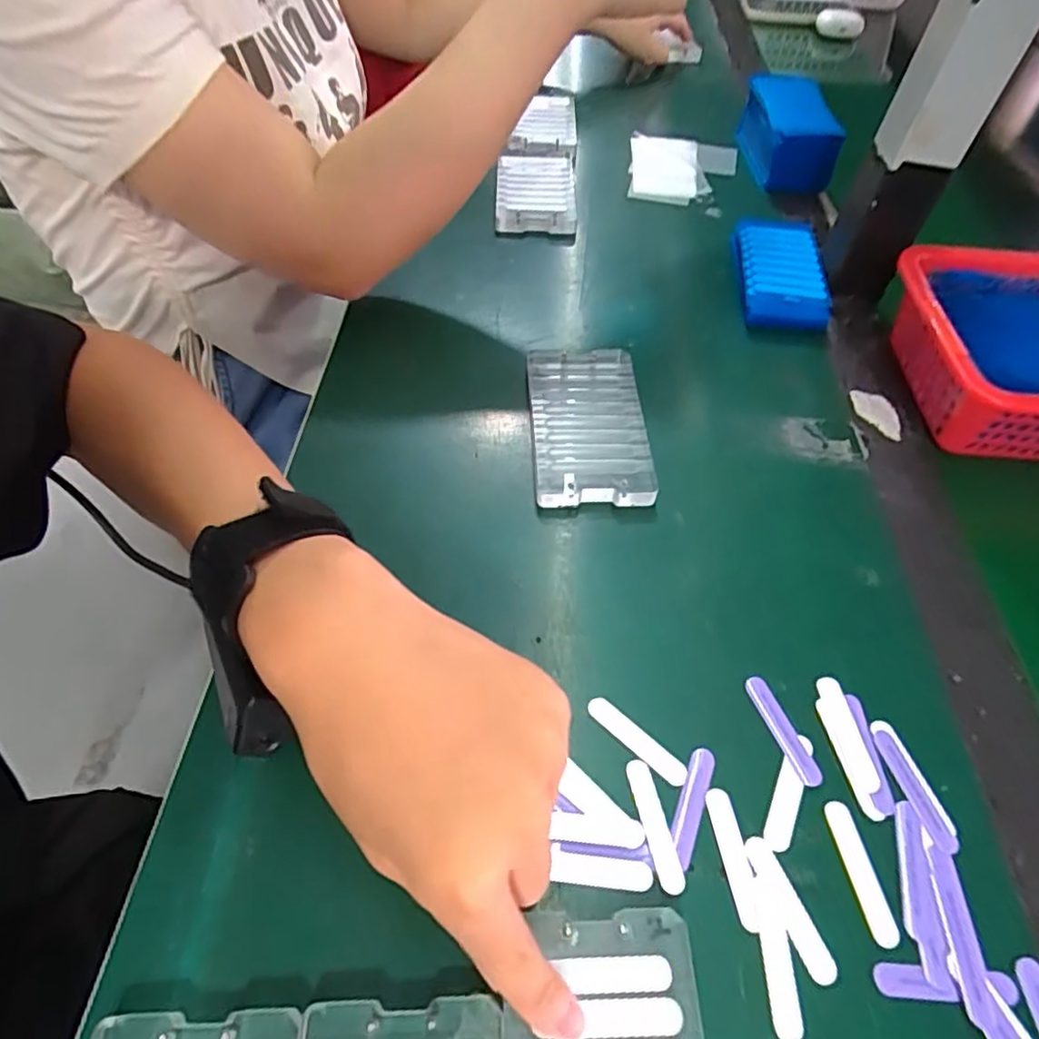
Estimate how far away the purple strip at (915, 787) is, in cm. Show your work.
Opposite edges: (873, 722), (957, 853)
Real size ≈ 6.7 cm
Apparent size = √((957 − 873)² + (853 − 722)²) = 156 px
Focal length ≈ 630 px
Depth = focal length × real size ÷ apparent size = 630 × 6.7 ÷ 156 = 27.1 cm
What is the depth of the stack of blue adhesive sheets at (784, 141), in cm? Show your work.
Opposite edges: (790, 75), (790, 194)
Real size ≈ 10.9 cm
Apparent size = 194 − 75 = 119 px
Depth = focal length × real size ÷ apparent size = 630 × 10.9 ÷ 119 = 57.7 cm
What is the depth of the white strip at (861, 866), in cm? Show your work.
Opposite edges: (831, 801), (892, 949)
Real size ≈ 6.4 cm
Apparent size = √((892 − 831)² + (949 − 801)²) = 160 px
Depth = focal length × real size ÷ apparent size = 630 × 6.4 ÷ 160 = 25.2 cm
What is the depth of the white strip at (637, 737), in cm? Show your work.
Opposite edges: (589, 701), (684, 781)
Real size ≈ 5.6 cm
Apparent size = √((684 − 589)² + (781 − 701)²) = 124 px
Depth = focal length × real size ÷ apparent size = 630 × 5.6 ÷ 124 = 28.5 cm
